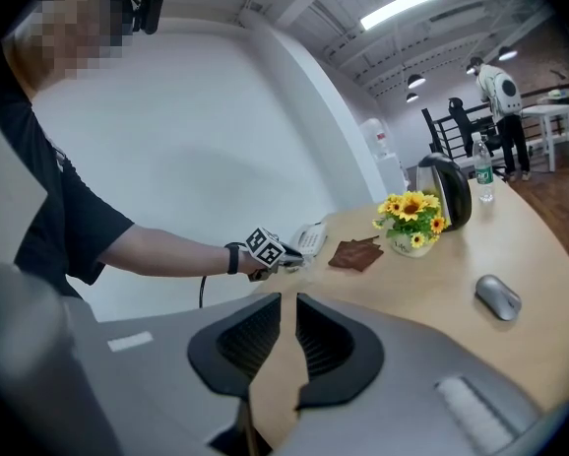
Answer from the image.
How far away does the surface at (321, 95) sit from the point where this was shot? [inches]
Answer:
approx. 33.5 inches
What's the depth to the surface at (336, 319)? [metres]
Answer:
approx. 0.067 metres
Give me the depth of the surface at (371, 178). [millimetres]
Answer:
approx. 1110 millimetres
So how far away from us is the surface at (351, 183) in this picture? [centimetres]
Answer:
approx. 107.6 centimetres
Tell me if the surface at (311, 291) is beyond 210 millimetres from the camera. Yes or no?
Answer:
yes
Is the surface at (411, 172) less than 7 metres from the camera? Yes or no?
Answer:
yes
